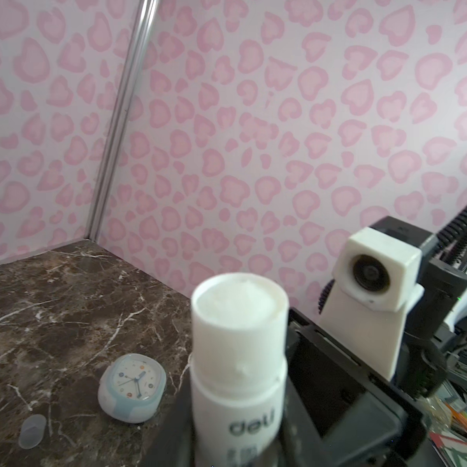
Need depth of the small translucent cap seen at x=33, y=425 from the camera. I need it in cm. 33.9 centimetres
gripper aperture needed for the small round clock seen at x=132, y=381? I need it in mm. 98 millimetres
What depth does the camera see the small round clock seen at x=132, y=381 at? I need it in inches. 16.9 inches
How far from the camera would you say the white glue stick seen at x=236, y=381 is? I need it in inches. 2.2 inches
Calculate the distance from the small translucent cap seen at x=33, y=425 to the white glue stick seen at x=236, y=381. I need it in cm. 43.5 centimetres
